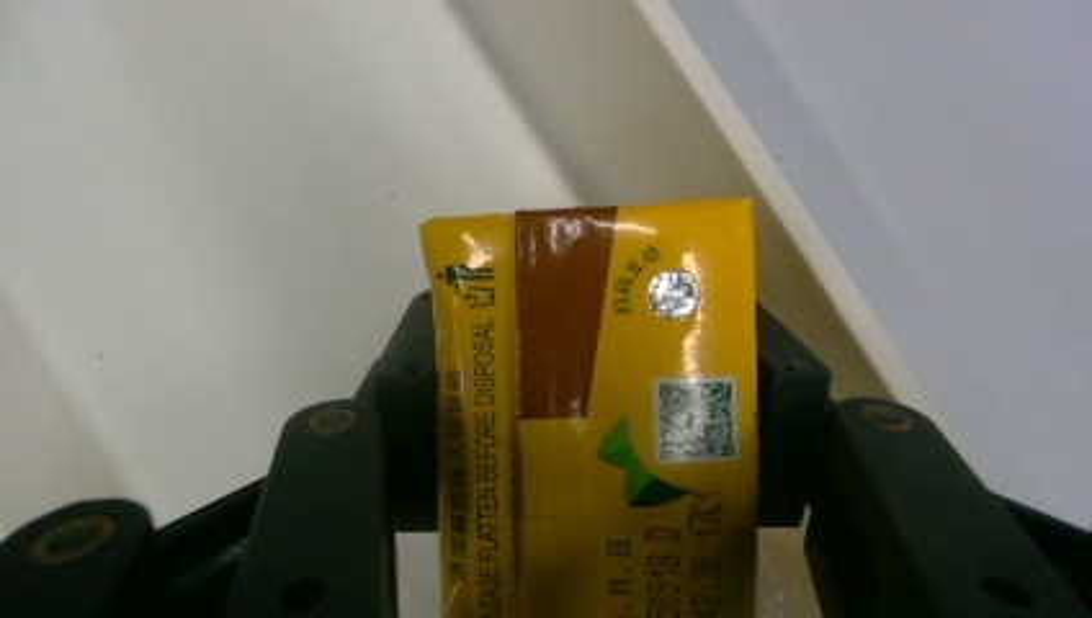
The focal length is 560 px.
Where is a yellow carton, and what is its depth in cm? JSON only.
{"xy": [593, 299], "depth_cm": 7.4}
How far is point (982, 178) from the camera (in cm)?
16.8
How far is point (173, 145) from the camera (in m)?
0.179
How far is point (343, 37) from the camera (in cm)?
17.7
